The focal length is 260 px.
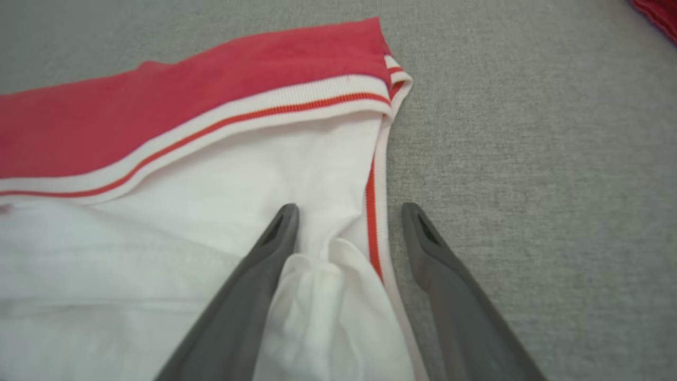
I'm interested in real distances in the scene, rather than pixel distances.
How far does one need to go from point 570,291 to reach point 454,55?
114 mm

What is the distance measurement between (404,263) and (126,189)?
114 mm

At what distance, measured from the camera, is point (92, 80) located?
144 millimetres

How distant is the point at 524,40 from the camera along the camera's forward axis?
0.133 meters

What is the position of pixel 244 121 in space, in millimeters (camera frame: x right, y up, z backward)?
(-35, 25, -98)

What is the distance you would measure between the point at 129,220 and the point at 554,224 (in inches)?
6.36

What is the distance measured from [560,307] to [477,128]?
0.235 ft

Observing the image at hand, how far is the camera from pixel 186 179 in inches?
4.19

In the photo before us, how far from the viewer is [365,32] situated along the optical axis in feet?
0.386

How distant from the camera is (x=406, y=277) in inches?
3.52

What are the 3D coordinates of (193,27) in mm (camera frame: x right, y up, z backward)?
(-94, 105, -166)

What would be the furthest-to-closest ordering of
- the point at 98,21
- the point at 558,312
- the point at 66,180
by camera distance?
1. the point at 98,21
2. the point at 66,180
3. the point at 558,312

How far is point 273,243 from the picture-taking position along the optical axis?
0.083 metres

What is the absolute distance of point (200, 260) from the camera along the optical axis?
0.094m

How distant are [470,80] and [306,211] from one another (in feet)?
0.325

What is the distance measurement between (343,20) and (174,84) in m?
0.101

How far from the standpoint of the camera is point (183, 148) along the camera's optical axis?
0.327ft

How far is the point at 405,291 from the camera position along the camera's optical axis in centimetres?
8.7

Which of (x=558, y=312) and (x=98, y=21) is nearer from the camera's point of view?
(x=558, y=312)

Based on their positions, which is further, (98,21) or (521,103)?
(98,21)

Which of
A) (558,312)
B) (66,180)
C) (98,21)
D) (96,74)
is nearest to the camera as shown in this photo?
(558,312)

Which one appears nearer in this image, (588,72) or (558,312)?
(558,312)

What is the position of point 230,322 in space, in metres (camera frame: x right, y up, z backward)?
(-0.026, -0.032, -0.062)
